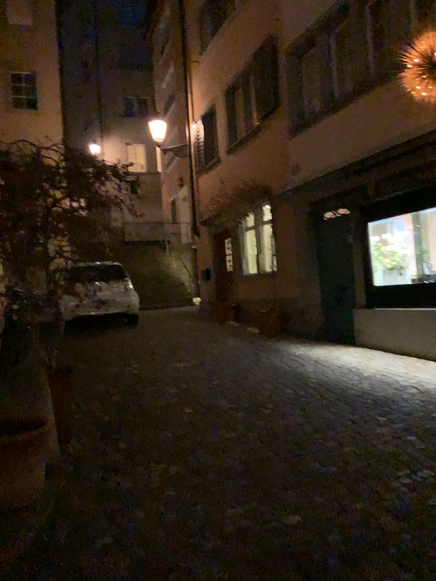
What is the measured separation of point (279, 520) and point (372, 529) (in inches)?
18.2

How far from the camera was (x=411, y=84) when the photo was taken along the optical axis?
179 inches

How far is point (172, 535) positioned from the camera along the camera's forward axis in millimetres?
2471

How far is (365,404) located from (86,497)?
2.54 m

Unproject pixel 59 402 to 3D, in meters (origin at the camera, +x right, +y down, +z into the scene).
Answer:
(-1.22, 0.91, 3.73)

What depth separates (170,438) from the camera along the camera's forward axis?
153 inches

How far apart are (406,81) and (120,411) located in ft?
13.8

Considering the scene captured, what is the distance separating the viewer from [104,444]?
12.5 ft

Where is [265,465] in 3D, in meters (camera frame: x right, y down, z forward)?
(0.32, 1.20, 3.21)

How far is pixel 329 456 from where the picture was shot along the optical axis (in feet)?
10.8

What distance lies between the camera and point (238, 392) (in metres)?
4.98

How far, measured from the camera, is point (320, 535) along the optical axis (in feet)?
7.74

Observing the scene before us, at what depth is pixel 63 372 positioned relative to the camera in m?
3.82

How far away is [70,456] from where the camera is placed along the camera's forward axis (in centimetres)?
355

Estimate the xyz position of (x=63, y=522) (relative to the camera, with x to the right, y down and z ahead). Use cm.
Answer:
(-84, 130, 263)

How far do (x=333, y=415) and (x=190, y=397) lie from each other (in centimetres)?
154
